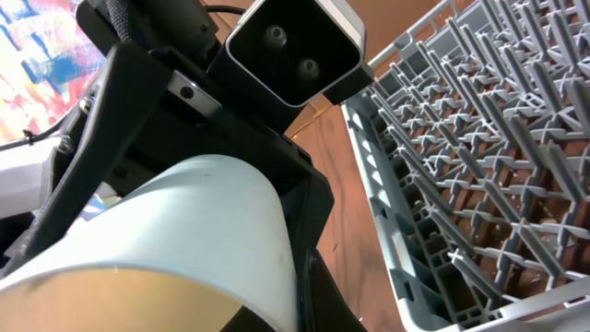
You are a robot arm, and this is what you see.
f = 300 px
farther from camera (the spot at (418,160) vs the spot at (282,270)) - The spot at (418,160).
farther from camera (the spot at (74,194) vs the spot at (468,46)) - The spot at (468,46).
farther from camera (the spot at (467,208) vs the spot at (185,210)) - The spot at (467,208).
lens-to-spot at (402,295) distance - 25.4 cm.
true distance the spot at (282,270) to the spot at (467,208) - 33.6 cm.
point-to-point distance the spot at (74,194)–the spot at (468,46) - 57.8 cm.
